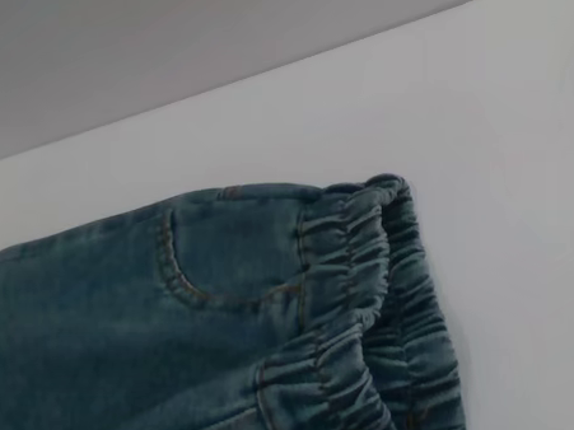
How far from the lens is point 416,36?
16.85 inches

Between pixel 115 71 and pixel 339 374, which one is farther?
pixel 115 71

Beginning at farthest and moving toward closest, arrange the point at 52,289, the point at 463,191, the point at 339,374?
the point at 52,289 > the point at 463,191 > the point at 339,374

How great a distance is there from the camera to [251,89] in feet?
1.515

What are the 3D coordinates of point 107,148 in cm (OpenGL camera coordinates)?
(-11.2, 4.2, -48.8)

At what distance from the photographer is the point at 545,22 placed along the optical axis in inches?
15.47

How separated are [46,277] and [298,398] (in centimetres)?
20.3

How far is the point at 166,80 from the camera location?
469mm

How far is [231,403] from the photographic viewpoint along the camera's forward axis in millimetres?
299

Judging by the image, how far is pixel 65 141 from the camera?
51.0cm

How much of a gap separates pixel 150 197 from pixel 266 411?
186mm

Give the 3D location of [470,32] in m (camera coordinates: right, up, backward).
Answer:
(0.098, 0.098, -0.412)

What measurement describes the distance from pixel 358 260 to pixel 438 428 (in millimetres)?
79

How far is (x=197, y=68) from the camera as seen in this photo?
461mm

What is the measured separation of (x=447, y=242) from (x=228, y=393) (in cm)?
11.7

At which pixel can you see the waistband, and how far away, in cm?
(367,339), 30.7 cm

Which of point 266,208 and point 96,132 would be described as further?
point 96,132

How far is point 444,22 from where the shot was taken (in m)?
0.425
